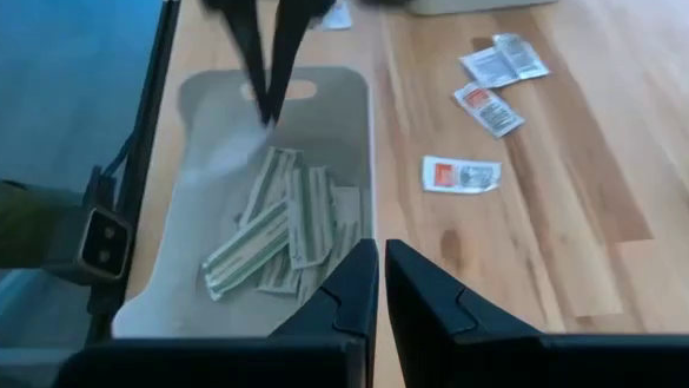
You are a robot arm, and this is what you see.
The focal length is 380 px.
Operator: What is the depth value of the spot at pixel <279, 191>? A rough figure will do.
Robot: The depth is 0.32 m.
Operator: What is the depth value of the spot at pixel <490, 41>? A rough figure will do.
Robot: The depth is 0.39 m.
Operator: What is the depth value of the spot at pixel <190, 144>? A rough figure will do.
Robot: The depth is 0.31 m.
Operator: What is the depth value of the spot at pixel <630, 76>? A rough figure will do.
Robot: The depth is 0.36 m.
